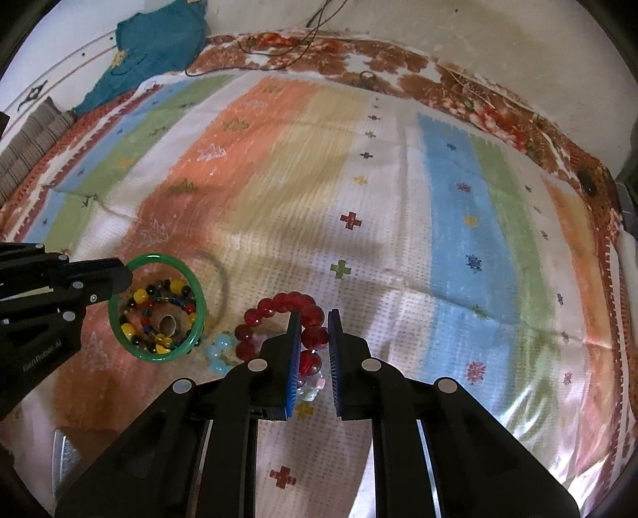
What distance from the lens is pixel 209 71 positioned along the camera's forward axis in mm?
432

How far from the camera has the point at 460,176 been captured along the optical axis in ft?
0.970

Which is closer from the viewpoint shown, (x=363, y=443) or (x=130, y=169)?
(x=363, y=443)

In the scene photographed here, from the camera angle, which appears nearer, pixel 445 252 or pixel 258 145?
pixel 445 252

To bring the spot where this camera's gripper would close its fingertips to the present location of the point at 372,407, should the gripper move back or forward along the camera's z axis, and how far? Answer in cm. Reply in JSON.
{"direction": "back", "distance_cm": 6.7}

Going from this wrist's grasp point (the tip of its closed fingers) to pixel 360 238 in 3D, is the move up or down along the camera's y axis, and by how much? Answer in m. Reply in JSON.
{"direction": "up", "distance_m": 0.057}

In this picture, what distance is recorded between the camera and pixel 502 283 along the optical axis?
0.214m

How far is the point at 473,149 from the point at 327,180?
1.024 feet

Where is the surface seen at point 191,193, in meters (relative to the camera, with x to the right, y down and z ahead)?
(-0.139, -0.073, 0.235)

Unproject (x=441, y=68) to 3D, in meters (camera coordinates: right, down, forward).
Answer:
(0.343, -0.537, 0.462)

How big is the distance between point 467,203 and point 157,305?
362 millimetres

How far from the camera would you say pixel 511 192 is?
30.6 centimetres

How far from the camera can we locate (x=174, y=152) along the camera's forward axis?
26.6 centimetres

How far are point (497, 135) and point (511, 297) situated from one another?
0.451 metres

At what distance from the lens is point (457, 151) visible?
0.332 meters

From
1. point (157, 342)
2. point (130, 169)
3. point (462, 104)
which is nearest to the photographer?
point (157, 342)

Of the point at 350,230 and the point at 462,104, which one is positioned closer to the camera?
the point at 350,230

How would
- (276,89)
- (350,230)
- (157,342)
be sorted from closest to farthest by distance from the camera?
(157,342) → (350,230) → (276,89)

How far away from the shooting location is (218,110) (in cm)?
32.1

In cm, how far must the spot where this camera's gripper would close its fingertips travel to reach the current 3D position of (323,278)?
7.2

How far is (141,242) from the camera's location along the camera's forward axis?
0.202 m

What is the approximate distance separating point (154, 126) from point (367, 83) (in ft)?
1.443

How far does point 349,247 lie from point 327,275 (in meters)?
0.033

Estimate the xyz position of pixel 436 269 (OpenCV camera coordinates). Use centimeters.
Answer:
(11.1, 0.8, 21.2)

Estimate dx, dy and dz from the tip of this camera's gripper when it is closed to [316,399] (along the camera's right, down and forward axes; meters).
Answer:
(-0.003, 0.062, 0.025)

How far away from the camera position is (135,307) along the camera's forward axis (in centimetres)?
17.1

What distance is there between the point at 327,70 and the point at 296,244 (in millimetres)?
494
